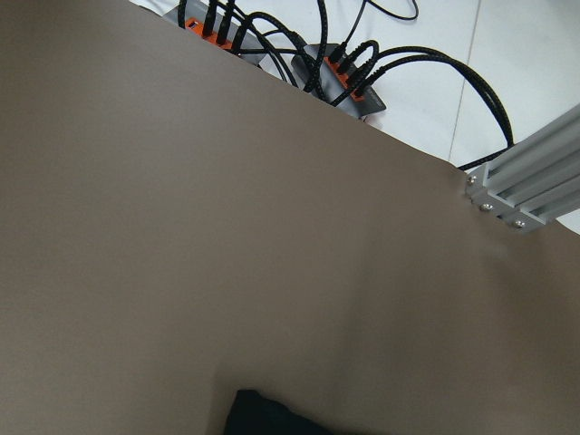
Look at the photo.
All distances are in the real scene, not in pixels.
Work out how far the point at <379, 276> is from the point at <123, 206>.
about 18.2 cm
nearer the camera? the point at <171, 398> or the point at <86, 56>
the point at <171, 398>
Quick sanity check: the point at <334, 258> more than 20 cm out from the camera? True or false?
true
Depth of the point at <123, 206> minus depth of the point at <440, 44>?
about -28.0 cm
